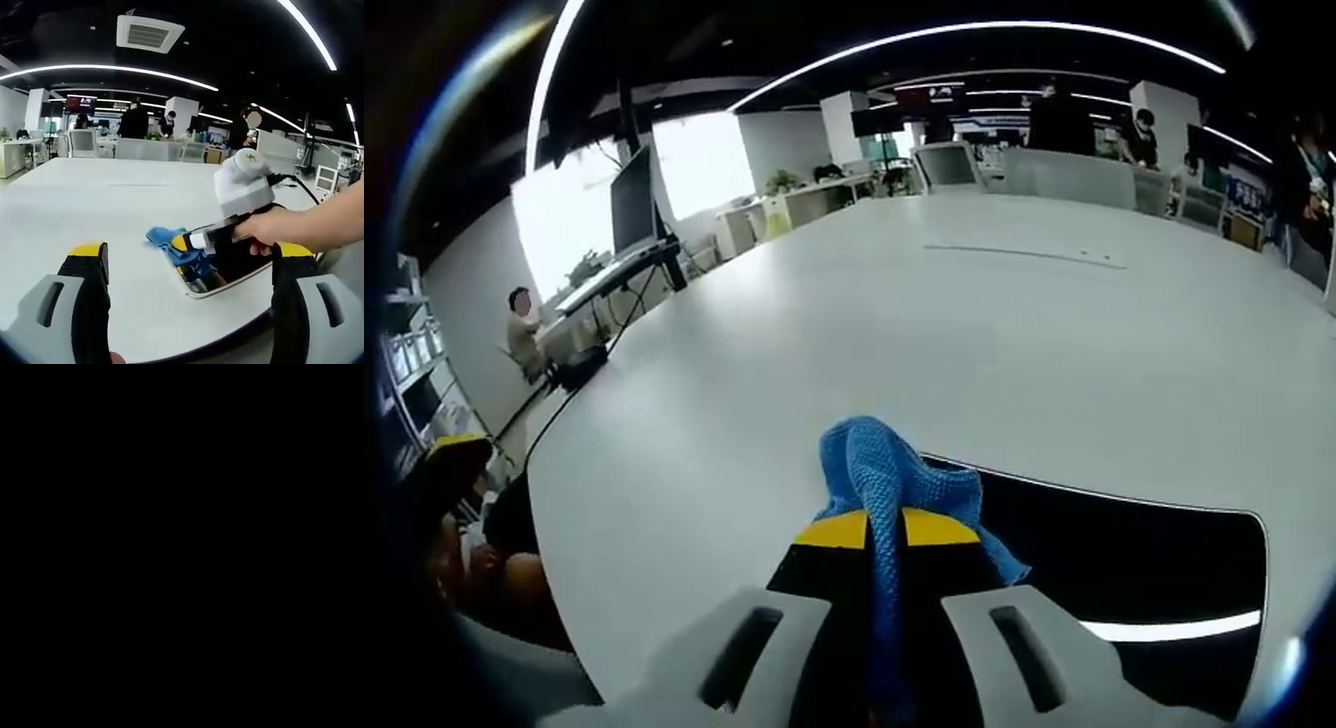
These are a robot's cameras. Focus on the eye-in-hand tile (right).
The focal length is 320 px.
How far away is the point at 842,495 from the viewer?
128 mm

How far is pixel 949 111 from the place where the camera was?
78.33 inches

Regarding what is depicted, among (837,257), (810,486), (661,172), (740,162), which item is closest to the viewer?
(810,486)

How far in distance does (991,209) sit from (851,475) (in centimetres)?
71.4

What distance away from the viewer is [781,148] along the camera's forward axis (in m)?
4.52

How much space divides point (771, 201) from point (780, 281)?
144.97 inches

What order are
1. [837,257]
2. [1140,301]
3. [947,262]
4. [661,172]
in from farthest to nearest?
[661,172] → [837,257] → [947,262] → [1140,301]

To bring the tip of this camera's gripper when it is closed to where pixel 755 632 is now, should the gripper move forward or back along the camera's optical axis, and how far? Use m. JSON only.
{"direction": "back", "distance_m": 0.082}

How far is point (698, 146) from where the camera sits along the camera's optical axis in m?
3.39

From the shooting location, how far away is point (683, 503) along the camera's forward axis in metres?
0.15

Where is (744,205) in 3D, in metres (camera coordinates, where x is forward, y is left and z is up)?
(3.898, 1.805, 2.341)

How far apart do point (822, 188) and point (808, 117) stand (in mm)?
2747

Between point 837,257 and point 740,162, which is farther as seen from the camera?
point 740,162

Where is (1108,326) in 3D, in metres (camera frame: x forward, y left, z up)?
(0.213, -0.198, 0.035)

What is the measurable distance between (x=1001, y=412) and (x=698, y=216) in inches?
195.83

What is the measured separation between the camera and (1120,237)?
41.0 centimetres

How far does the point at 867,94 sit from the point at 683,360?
7012mm

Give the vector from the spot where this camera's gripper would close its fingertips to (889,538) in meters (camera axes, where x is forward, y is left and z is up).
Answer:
(-0.037, 0.006, 0.002)

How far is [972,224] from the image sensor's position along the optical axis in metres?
0.54

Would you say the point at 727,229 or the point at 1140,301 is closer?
the point at 1140,301

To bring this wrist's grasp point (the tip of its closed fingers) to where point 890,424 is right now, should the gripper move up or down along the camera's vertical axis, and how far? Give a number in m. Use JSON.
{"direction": "up", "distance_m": 0.024}

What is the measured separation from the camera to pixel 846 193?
391.5 cm

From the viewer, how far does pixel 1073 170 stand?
0.70m

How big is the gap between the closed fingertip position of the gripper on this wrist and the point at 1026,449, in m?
0.07

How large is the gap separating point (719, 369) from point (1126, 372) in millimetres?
325

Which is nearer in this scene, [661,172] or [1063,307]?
[1063,307]

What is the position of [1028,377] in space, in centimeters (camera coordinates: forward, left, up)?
(18.7, -10.0, -0.6)
